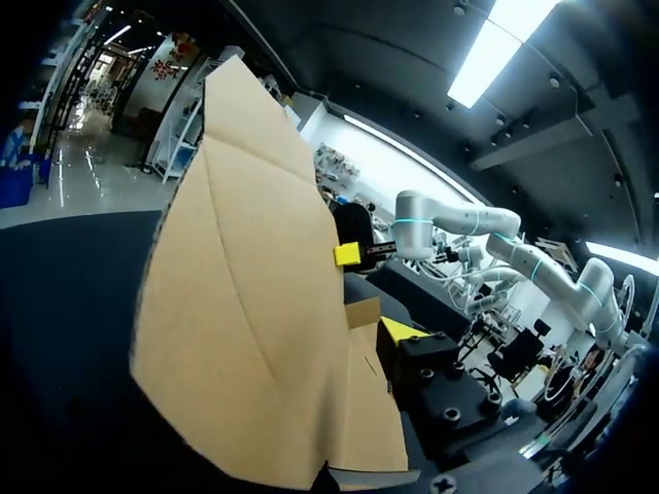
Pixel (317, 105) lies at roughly 421 centimeters from the camera.
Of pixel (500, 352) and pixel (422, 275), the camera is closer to pixel (422, 275).
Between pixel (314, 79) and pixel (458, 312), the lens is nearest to pixel (458, 312).
